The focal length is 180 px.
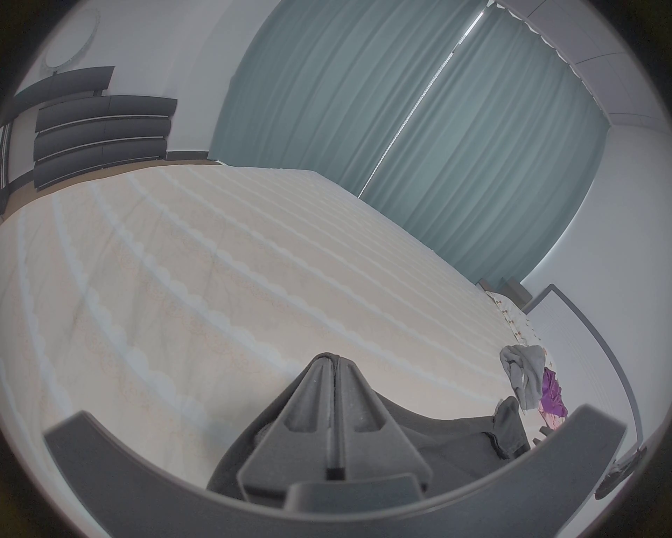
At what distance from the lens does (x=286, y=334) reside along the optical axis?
0.592 feet

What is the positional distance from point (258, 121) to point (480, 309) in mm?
2091

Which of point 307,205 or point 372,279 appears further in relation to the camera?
point 307,205

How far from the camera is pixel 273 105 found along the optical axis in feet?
3.822

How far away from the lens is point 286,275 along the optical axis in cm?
24.8

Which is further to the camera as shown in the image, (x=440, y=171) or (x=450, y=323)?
(x=440, y=171)

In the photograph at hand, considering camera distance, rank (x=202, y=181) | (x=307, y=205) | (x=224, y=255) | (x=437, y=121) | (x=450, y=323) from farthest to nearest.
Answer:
(x=437, y=121), (x=307, y=205), (x=450, y=323), (x=202, y=181), (x=224, y=255)

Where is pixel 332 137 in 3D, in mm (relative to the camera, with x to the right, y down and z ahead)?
(-20, -990, 1186)

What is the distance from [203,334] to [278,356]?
2.81 inches

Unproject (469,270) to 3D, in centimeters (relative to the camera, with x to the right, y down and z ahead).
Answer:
(117.7, 1.7, 137.5)

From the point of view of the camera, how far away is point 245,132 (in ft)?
4.393

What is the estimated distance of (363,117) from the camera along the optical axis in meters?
1.061

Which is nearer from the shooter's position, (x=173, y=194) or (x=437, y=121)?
(x=173, y=194)

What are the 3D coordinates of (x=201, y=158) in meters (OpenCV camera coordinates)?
(-1.448, -1.188, 1.492)

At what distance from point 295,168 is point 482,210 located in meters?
1.528

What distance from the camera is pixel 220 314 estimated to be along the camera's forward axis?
0.158 meters

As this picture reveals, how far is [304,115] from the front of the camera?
45.49 inches

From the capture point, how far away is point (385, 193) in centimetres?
126.7

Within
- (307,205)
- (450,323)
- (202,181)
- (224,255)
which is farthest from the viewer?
(307,205)

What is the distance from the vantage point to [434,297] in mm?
471

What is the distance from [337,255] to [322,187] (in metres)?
0.564

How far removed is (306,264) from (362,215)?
546 millimetres

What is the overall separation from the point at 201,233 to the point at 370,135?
134.7 cm
